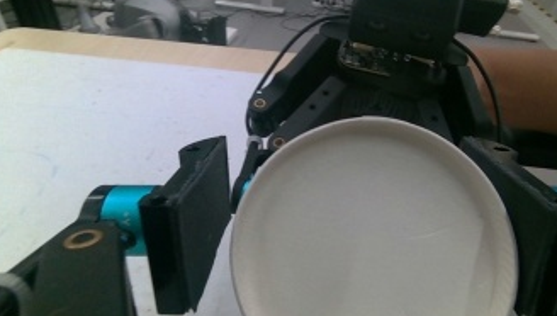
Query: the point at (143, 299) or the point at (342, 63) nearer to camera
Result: point at (342, 63)
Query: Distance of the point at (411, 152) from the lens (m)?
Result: 0.083
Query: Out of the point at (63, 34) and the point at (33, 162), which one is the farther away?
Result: point at (63, 34)
